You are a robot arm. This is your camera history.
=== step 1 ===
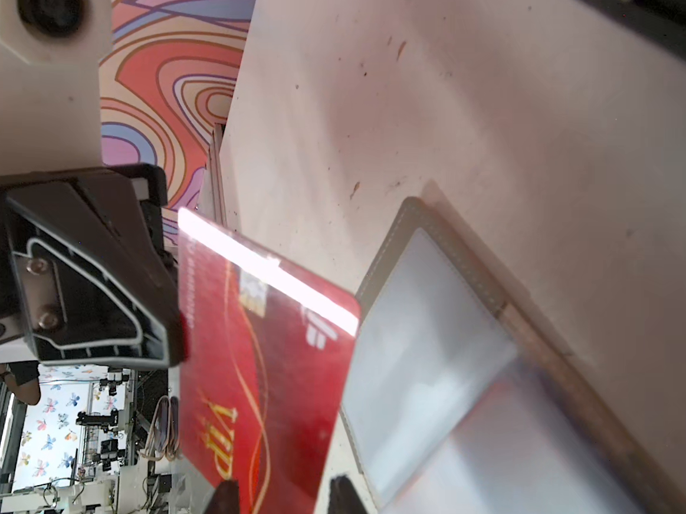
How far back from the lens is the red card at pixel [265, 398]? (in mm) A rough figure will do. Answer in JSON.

{"estimate_mm": 96}

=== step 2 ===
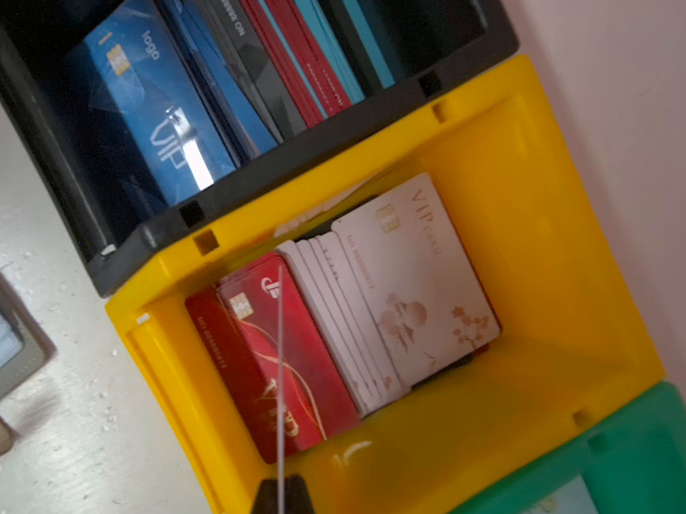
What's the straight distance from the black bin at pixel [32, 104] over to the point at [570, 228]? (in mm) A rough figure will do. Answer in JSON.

{"estimate_mm": 207}

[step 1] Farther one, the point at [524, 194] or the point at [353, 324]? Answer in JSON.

{"estimate": "point at [524, 194]"}

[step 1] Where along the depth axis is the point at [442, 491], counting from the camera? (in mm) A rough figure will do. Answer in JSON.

{"estimate_mm": 132}

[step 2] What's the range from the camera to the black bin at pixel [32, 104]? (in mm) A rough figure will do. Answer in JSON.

{"estimate_mm": 144}

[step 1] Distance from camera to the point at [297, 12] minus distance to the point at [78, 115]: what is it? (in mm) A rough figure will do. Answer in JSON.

{"estimate_mm": 168}

